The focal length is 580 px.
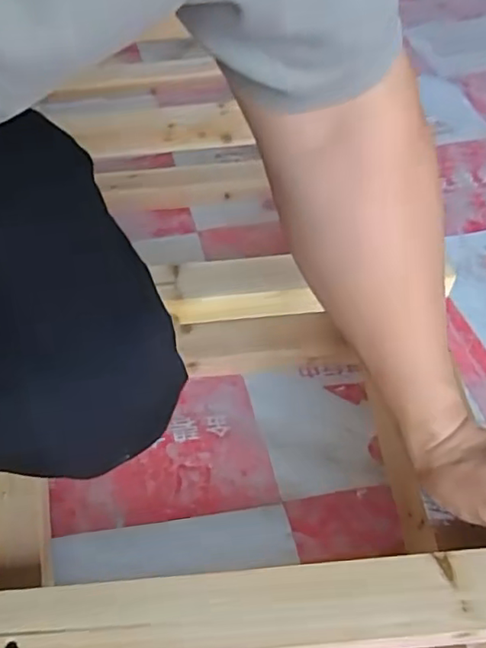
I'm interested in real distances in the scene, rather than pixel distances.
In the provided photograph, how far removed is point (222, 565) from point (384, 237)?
0.293m

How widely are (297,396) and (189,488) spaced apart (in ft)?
0.518

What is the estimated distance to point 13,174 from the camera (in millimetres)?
309

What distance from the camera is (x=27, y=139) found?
31.5 cm

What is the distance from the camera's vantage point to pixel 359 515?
0.510 meters

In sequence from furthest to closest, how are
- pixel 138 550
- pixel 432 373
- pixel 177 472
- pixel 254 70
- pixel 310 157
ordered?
pixel 177 472 > pixel 138 550 > pixel 432 373 > pixel 310 157 > pixel 254 70

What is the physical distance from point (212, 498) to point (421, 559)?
0.659 feet

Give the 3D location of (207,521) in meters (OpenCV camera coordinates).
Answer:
(-0.034, 0.183, 0.497)

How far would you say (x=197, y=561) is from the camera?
0.472 metres

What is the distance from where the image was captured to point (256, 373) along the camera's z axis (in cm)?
62.8

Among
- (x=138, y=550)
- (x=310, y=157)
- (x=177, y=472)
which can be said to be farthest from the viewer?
(x=177, y=472)

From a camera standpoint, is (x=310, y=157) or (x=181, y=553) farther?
(x=181, y=553)

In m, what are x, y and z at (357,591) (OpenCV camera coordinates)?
(0.074, 0.180, 0.367)

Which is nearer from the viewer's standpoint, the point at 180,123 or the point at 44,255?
the point at 44,255

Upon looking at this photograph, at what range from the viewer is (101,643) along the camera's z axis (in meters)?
0.320

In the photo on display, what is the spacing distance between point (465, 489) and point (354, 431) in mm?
195

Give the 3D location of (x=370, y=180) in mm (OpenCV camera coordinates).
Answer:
(66, -73, 358)

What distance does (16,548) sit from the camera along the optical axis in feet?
1.258

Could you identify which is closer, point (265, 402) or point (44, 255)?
point (44, 255)

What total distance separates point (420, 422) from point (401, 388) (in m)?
0.029

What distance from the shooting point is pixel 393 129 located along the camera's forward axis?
1.151 feet

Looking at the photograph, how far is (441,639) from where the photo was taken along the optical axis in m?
0.349

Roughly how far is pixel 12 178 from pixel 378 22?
192mm
